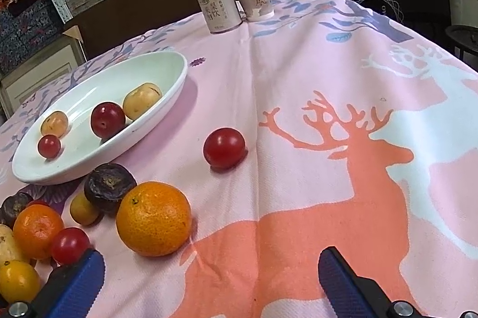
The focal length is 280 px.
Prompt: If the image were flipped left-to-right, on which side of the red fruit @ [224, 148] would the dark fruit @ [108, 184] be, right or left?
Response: right

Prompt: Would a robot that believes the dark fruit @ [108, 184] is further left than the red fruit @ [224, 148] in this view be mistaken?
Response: no

